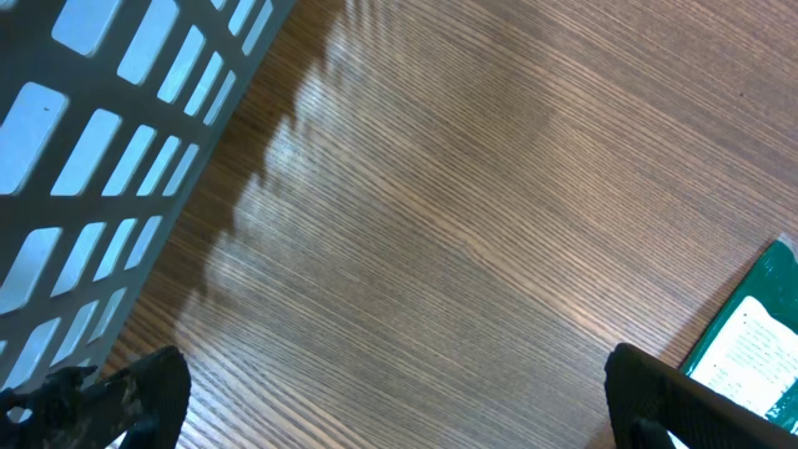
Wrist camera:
<question>Which of the grey basket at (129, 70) and the large green packet is closer to the fingertips?</question>
<answer>The grey basket.</answer>
